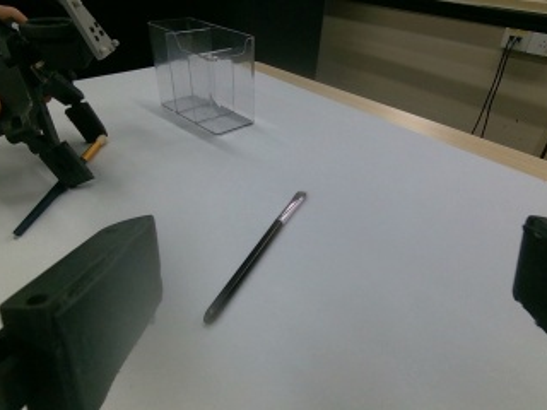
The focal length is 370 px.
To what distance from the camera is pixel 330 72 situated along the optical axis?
1748 millimetres

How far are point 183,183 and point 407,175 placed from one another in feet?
0.710

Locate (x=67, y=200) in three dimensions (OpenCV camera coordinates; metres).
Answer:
(-0.171, -0.004, 0.323)

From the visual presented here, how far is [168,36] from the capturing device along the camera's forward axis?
41.5 centimetres

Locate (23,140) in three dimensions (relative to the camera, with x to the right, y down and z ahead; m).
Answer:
(-0.189, -0.049, 0.295)

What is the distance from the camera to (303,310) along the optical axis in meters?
0.229

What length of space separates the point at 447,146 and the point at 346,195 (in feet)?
0.564

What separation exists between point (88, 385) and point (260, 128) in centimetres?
39.8

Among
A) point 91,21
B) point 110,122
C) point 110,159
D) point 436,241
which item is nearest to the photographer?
point 436,241

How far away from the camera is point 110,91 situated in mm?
538

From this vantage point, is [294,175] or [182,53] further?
[182,53]

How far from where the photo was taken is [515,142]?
1338 mm

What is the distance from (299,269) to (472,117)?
1425 mm

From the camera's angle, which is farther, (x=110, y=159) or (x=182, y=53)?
(x=182, y=53)

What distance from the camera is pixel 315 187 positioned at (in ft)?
1.129

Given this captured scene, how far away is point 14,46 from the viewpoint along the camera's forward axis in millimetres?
293

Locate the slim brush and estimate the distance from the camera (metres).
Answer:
(252,257), 0.263 metres

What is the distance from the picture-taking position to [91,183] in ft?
1.129
